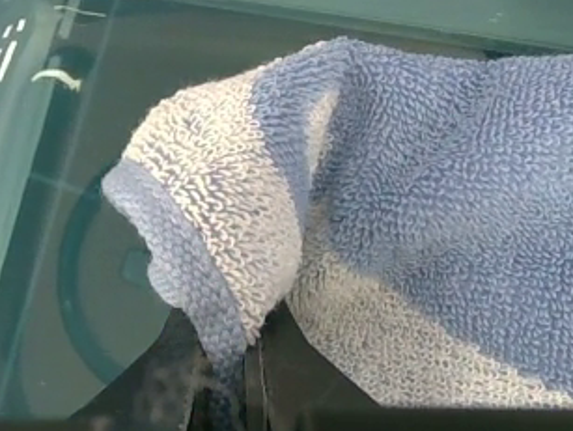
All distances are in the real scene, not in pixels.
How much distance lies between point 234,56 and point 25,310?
0.136 metres

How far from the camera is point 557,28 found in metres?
0.235

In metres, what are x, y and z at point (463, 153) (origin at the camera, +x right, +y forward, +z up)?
(0.034, 0.141, 0.012)

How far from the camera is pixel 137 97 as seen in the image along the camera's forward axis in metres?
0.291

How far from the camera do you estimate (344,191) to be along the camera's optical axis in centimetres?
14.2

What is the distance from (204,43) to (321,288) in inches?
6.41

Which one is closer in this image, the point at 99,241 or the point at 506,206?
the point at 506,206

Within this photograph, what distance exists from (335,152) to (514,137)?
3.4 cm

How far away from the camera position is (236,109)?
0.115 metres

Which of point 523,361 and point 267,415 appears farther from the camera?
point 523,361

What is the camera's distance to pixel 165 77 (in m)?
0.288

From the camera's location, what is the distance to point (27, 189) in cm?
30.8

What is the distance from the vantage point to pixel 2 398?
29.9cm

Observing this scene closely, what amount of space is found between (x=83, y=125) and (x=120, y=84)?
24 mm

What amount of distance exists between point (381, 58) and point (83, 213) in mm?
191

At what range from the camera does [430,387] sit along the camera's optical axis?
0.490 feet

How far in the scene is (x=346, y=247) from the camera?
0.146 m

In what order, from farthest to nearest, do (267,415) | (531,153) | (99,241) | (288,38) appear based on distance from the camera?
(99,241) → (288,38) → (531,153) → (267,415)

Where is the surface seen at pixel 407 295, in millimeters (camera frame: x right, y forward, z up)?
(24, 149, -16)

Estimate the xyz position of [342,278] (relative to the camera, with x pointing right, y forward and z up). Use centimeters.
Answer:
(1.1, 14.8, -1.3)

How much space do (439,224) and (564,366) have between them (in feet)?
0.122

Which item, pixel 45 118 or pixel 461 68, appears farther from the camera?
pixel 45 118

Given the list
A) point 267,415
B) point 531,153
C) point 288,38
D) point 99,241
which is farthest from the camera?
point 99,241
